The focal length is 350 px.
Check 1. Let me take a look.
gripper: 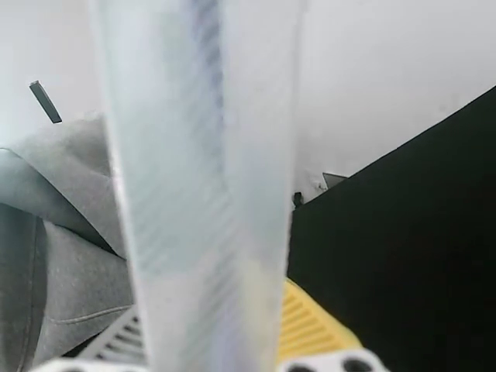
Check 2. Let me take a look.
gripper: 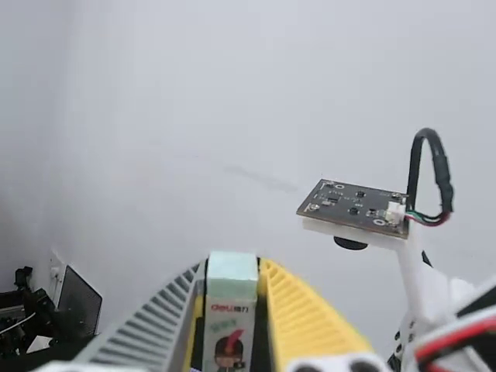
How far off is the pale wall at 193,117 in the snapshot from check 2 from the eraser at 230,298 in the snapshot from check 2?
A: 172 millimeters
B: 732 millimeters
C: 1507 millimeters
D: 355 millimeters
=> B: 732 millimeters
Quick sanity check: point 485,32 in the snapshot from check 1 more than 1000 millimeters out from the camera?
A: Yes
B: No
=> B: No
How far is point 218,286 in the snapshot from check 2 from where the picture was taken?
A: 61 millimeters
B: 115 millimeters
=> B: 115 millimeters
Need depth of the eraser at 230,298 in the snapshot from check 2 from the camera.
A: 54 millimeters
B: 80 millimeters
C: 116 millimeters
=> C: 116 millimeters
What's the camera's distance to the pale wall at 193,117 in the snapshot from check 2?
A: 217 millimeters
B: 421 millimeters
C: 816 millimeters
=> C: 816 millimeters
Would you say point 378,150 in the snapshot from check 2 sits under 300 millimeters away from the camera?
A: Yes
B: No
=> B: No
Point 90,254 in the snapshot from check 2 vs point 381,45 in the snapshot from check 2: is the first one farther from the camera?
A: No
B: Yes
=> B: Yes
